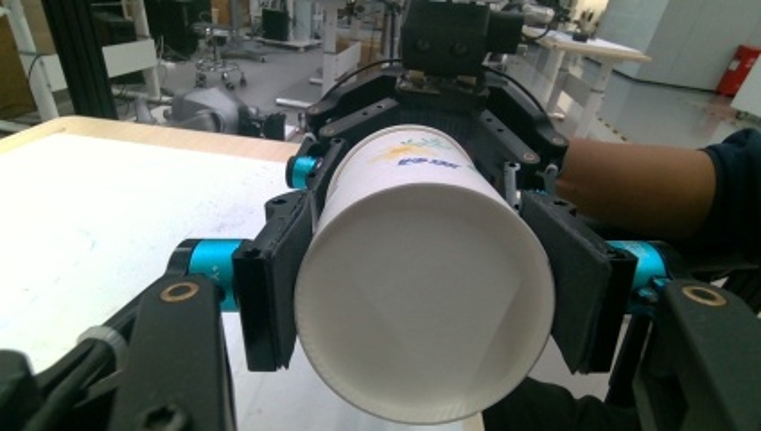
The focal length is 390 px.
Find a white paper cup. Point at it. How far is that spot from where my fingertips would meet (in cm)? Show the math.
Where the fingertips would meet: at (413, 240), depth ~ 11.4 cm
White paper cup: at (426, 291), depth ~ 8.1 cm
Ahead = object depth - fingertip depth = 8.1 - 11.4 = -3.3 cm
Right of the fingertips ~ 0.0 cm
Down from the fingertips ~ 0.9 cm
Straight-line distance = sqrt(ahead**2 + right**2 + down**2) = sqrt((-3.3)**2 + 0.0**2 + 0.9**2) = 3.4 cm
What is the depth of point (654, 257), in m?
0.08
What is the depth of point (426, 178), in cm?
7.8
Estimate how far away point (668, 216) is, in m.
0.33
